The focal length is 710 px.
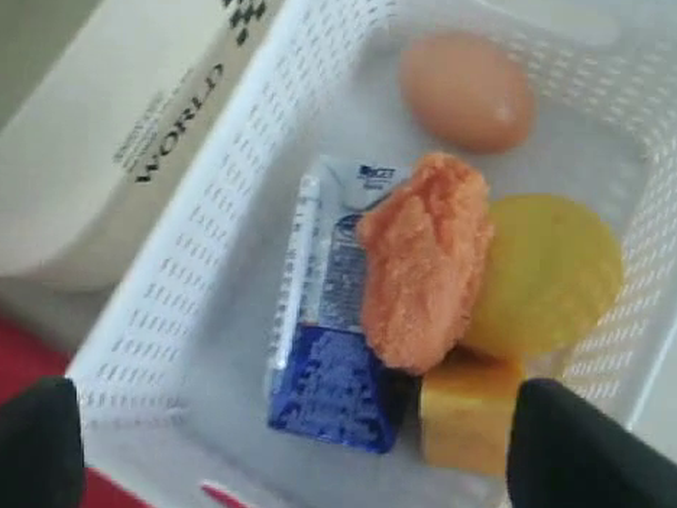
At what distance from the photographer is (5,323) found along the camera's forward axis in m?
0.298

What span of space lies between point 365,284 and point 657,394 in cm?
12.3

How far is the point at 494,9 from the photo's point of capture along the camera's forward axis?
26.6cm

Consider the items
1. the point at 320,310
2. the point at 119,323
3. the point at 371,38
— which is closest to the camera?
the point at 119,323

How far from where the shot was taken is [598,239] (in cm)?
24.6

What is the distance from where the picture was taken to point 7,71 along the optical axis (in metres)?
0.332

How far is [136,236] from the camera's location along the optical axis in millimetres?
274

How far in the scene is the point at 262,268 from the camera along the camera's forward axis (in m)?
0.299

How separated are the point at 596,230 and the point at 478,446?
82mm

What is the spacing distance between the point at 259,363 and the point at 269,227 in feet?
0.186

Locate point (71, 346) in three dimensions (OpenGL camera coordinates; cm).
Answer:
(-11.4, -4.0, -30.1)

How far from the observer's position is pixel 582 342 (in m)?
0.274

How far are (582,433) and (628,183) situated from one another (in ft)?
0.712

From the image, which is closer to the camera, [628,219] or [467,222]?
[467,222]

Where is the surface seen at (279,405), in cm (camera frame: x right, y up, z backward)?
(-2.0, -5.1, -24.1)

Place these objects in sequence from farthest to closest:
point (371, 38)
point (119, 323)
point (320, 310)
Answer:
point (371, 38), point (320, 310), point (119, 323)

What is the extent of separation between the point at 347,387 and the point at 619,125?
155 mm

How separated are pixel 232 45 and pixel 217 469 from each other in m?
0.154

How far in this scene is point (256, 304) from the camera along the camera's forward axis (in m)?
0.296

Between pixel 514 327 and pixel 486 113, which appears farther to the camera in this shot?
pixel 486 113

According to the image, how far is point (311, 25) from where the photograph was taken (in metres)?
0.248

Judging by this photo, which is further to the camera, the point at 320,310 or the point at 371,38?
the point at 371,38

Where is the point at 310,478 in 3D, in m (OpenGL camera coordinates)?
(-0.011, -0.087, -0.280)
